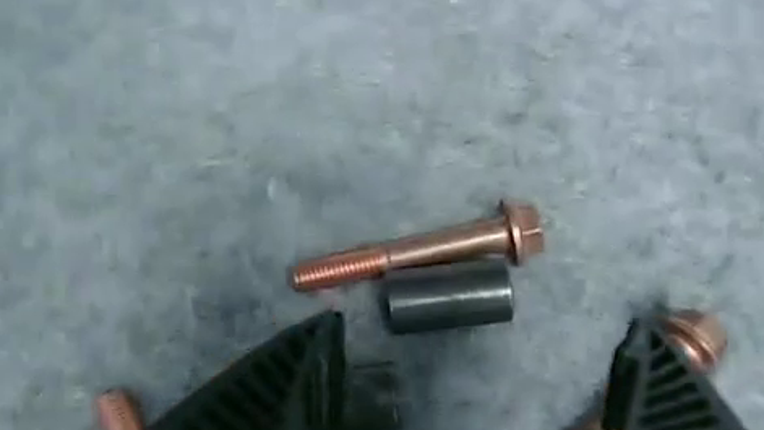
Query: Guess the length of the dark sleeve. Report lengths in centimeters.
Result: approx. 3.5 cm
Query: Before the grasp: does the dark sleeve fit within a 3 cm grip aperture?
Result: yes
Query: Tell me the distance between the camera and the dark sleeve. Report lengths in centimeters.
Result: approx. 19.3 cm
